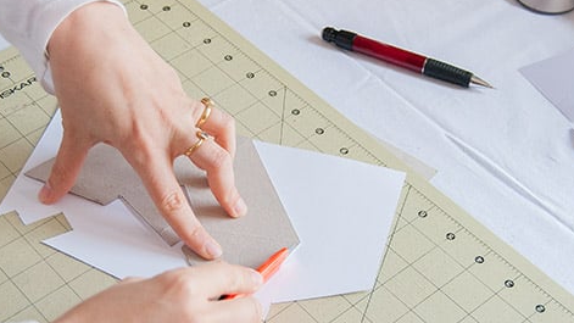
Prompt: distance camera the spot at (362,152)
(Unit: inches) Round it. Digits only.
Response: 40

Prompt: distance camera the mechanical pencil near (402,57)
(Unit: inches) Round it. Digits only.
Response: 42

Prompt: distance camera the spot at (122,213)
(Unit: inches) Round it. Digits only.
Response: 38

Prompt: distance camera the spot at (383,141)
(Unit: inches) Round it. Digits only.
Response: 40

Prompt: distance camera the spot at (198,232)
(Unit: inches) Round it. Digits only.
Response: 37

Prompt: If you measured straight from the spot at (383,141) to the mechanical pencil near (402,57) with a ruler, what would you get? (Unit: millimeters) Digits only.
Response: 85

